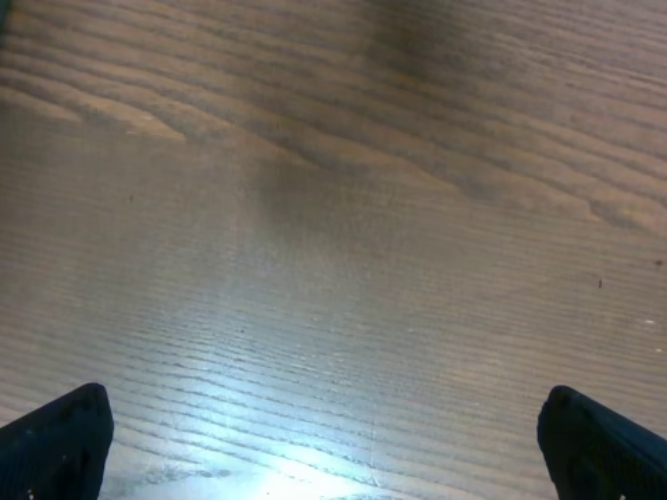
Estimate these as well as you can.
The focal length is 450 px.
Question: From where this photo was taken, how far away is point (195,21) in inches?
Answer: Somewhere near 10.2 inches.

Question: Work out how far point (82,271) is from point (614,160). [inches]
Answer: roughly 12.6 inches

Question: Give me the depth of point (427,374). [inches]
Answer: I'd say 10.5 inches.

